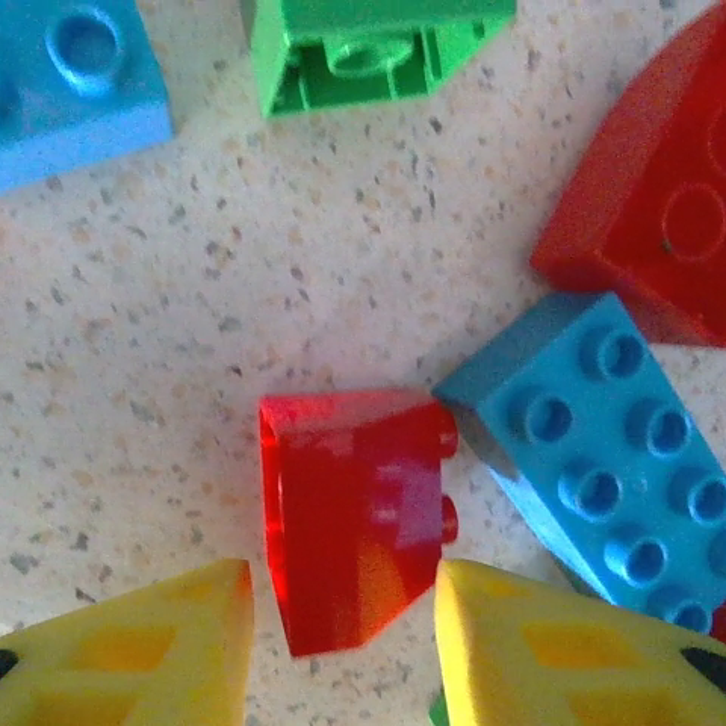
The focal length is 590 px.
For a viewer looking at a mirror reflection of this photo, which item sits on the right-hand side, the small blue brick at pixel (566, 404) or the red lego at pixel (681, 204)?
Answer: The small blue brick.
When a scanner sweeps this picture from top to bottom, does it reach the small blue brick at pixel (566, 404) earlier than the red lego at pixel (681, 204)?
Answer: No.
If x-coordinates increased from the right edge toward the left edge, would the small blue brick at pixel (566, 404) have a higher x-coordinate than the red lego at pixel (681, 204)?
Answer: Yes.
